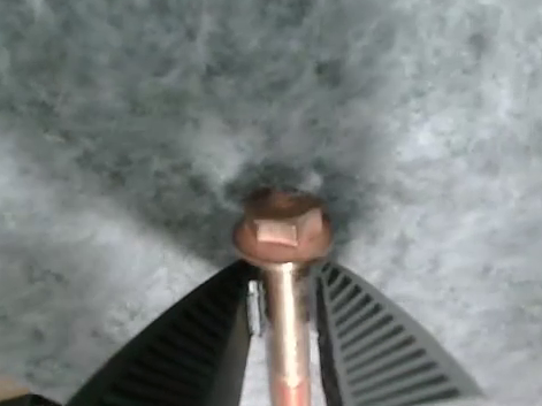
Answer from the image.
<question>the camera and the copper bolt at (x=282, y=232) more than 4.8 cm apart? True or false?</question>
<answer>True</answer>
<question>Guess how far the point at (x=238, y=197) is from the lens. In centimeters, please. Roughly is fine. Tell me briefly.</question>
<answer>The depth is 12 cm.</answer>
<question>Is the point at (x=375, y=245) nearer to the camera than the point at (x=280, y=54), or the other way round? Tell me briefly.</question>
<answer>The point at (x=280, y=54) is in front.</answer>
<question>Checking: how far is the point at (x=206, y=360) from the point at (x=375, y=245)? In centimeters, please. Roughly is fine. Tell me briefly.</question>
<answer>I'd say 5 cm.</answer>
<question>What's the camera depth reading for the point at (x=206, y=360)? In centimeters, please. Roughly is fine. Tell me briefly.</question>
<answer>Around 10 cm.</answer>
<question>Guess how far the point at (x=391, y=246) is from the lens. In centimeters, please. Roughly is fine. Tell me briefly.</question>
<answer>About 12 cm.</answer>
<question>Which is closer to where the photo was taken from, the point at (x=188, y=5) or the point at (x=92, y=274)? Tell me briefly.</question>
<answer>The nearer one is the point at (x=188, y=5).</answer>
